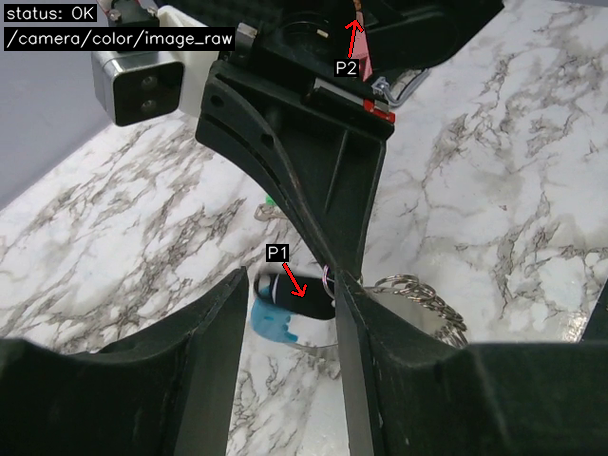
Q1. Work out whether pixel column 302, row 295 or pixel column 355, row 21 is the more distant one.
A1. pixel column 355, row 21

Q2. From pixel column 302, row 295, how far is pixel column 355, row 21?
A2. approximately 17.1 centimeters

